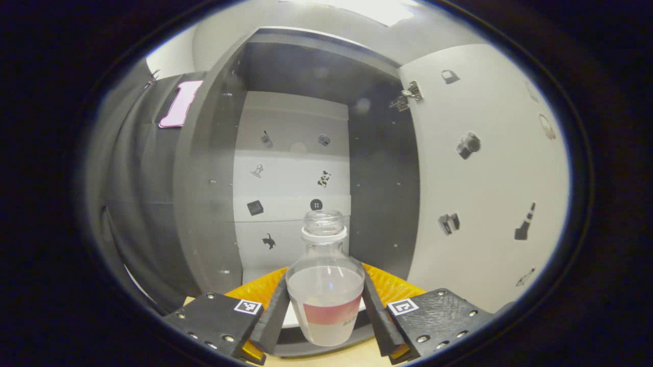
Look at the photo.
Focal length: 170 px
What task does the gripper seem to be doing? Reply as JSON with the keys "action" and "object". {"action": "grasping or holding", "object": "clear bottle"}
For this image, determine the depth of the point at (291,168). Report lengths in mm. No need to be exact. Roughly 475mm.
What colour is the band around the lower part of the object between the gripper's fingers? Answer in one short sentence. The band is a pinkish red.
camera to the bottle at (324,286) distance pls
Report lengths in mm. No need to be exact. Roughly 90mm.
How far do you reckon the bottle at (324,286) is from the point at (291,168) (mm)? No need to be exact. Roughly 421mm.
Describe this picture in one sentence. A fisheye view shows a two-fingered gripper around a clear, open-topped bottle, with dark panels and pale walls decorated with small black and grey pictures behind it.
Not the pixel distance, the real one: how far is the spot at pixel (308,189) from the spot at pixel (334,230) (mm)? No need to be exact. Roughly 396mm.
